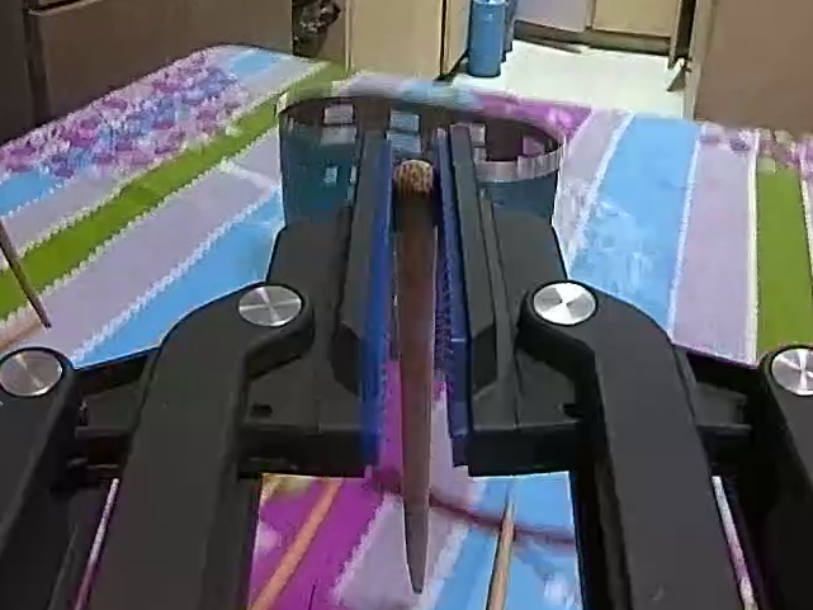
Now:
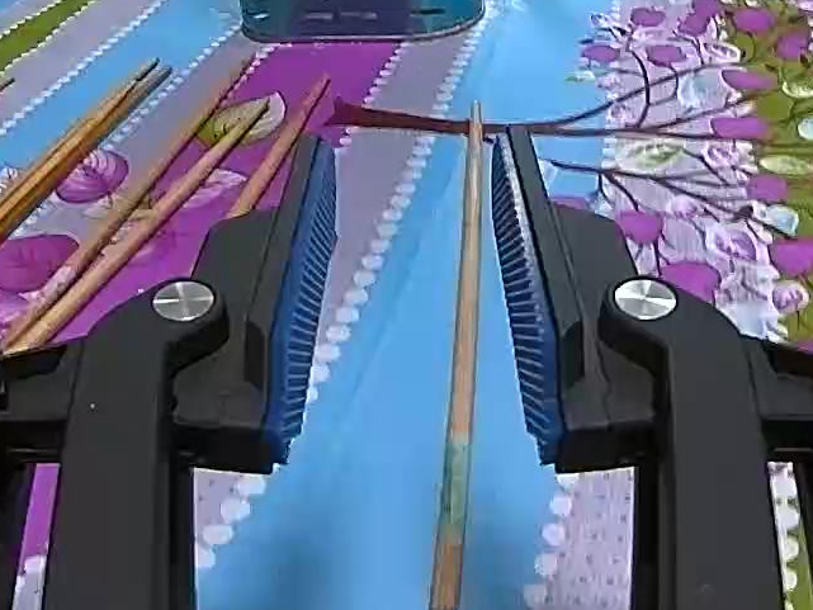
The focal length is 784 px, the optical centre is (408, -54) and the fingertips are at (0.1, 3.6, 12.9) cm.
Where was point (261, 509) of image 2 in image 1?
out of view
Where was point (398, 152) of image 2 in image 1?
[430, 539]
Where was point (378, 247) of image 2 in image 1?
out of view
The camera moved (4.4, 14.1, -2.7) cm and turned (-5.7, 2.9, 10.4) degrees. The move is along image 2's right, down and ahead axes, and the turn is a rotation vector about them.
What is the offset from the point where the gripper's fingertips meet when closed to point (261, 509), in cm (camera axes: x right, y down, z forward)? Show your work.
Same point in image 1: out of view, so can't triangulate
Depth ≈ 15.8 cm
Right of the camera ≈ -3.7 cm
Down from the camera ≈ 14.2 cm
From the fingertips = (right, down, depth) − fingertips = (-3.7, 14.2, 15.8) − (0.1, 3.6, 12.9) = (-3.8, 10.6, 2.9) cm
Between the fingers? no
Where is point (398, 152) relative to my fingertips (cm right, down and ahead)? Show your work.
Same point in image 1: (430, 539)
Lens distortion: too large to triangulate
Depth ≈ 32.0 cm
Right of the camera ≈ -0.4 cm
Down from the camera ≈ 8.6 cm
From the fingertips = (right, down, depth) − fingertips = (-0.4, 8.6, 32.0) − (0.1, 3.6, 12.9) = (-0.5, 5.0, 19.1) cm
Between the fingers? no
